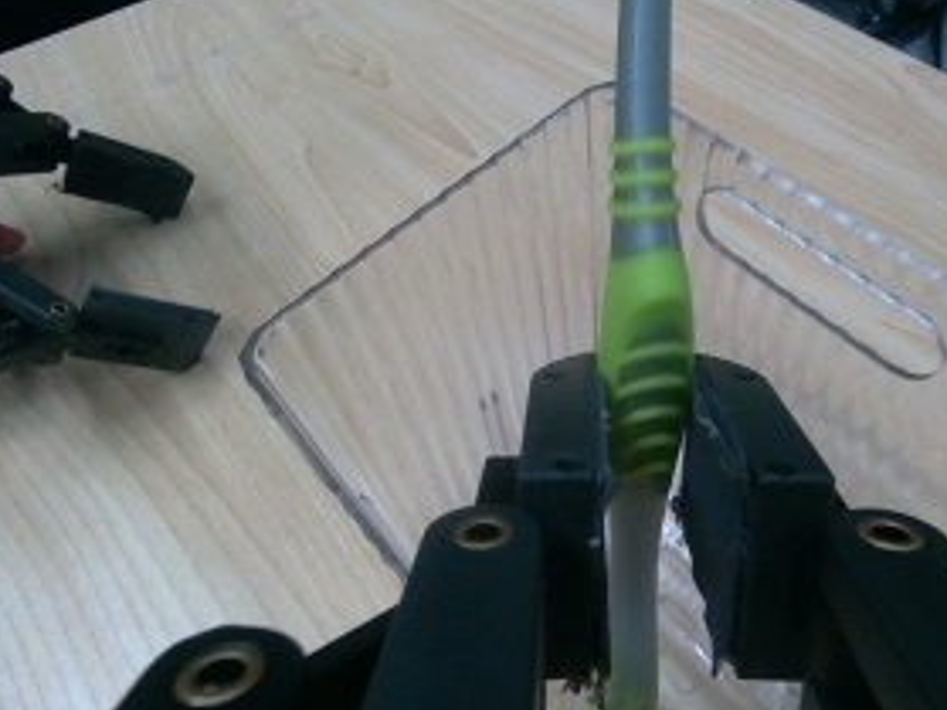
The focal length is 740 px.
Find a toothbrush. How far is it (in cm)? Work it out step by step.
Location: (646, 344)
Edges: (604, 381), (686, 383)
Size in pixels = √((686 − 604)² + (383 − 381)²) = 82 px
Physical size ≈ 1.1 cm
Depth = focal length × physical size ÷ size in pixels = 740 × 1.1 ÷ 82 = 9.9 cm
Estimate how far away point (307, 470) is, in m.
0.231
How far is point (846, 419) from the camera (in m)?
0.146
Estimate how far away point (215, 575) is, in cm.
21.2
